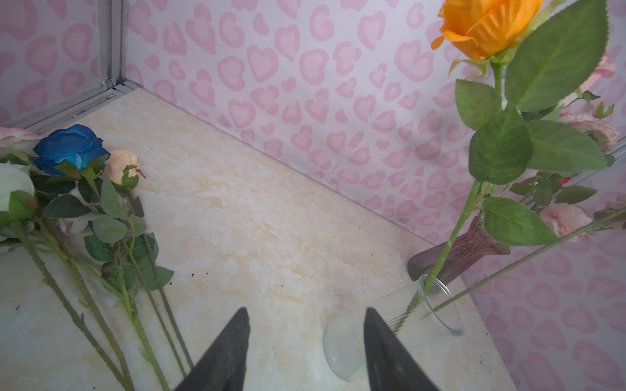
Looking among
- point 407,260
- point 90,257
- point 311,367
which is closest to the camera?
point 90,257

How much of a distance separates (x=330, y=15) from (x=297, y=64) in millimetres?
110

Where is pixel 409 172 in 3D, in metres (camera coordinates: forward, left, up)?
(0.676, -0.322, 0.067)

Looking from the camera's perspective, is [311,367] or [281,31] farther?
[281,31]

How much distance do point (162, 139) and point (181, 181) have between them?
0.112 meters

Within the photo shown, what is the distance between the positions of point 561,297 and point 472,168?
73.2cm

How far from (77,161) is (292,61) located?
1.407 ft

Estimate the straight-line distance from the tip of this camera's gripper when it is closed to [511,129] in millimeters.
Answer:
192

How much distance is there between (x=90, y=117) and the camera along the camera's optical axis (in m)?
0.404

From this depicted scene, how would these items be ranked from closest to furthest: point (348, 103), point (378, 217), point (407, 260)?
point (348, 103) < point (407, 260) < point (378, 217)

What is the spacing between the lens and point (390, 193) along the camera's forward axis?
0.729 metres

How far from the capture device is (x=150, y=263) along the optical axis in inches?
11.97

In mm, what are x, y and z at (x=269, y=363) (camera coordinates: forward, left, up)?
(308, 50, -222)

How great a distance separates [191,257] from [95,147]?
184mm

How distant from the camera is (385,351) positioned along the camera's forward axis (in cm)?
6.9

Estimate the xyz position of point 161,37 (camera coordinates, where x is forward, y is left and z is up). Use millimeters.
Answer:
(488, 319, 330)

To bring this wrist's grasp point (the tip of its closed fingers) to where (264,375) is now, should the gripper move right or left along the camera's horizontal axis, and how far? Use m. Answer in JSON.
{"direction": "left", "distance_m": 0.053}

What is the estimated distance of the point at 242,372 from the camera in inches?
3.31

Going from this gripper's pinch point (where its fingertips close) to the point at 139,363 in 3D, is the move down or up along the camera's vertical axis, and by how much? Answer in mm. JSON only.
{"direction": "down", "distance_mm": 123}

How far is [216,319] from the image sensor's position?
30.8cm

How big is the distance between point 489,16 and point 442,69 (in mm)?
452

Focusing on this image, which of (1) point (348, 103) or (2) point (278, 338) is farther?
(1) point (348, 103)

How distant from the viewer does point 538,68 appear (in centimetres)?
14.4

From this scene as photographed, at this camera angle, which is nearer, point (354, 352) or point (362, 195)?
point (354, 352)

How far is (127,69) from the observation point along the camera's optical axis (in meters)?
0.530

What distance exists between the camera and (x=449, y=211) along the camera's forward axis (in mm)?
767

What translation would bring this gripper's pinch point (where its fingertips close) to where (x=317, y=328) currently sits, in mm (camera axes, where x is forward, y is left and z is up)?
(283, -23, -163)
